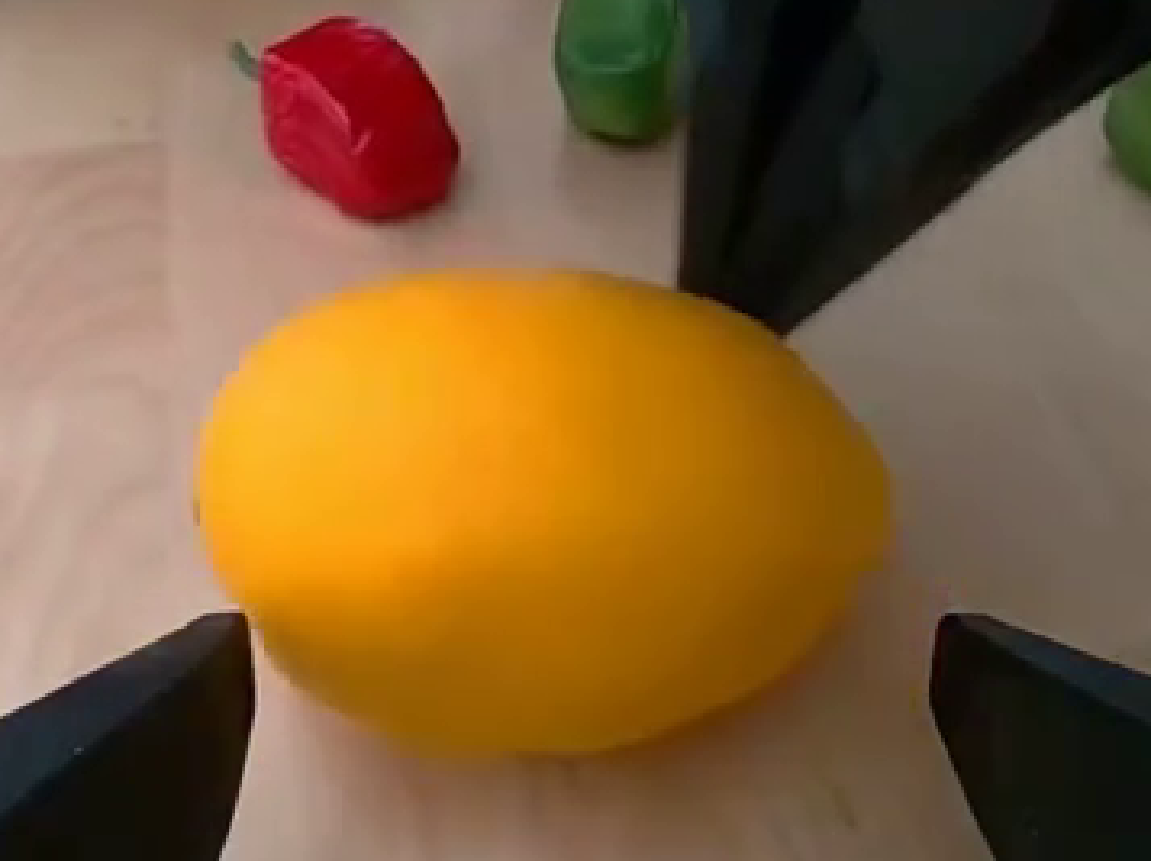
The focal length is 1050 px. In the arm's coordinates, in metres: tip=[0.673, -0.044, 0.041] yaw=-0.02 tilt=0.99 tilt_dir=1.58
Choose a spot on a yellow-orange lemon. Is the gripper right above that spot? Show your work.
Yellow-orange lemon: pixel (546, 556)
Going straight down, the gripper lands at: (602, 679)
Error right in the image ≈ -0.005 m
Error up in the image ≈ 0.001 m
Image right, in the arm's axes = (cos(yaw), sin(yaw)) = (cos(-0.02), sin(-0.02)) = (1.000, -0.020)
Image up, in the arm's axes = (-sin(yaw), cos(yaw)) = (0.020, 1.000)
Move = error right × image right + error up × image up = -0.005 × (1.000, -0.020) + 0.001 × (0.020, 1.000) = (-0.005, 0.001) m
New position = tip + move = (0.673, -0.044) + (-0.005, 0.001) = (0.668, -0.043) m
Distance to move = √((-0.005)² + 0.001²) = 0.005 m
Lined up (within 0.02 m)? 0.005 < 0.02, so yes
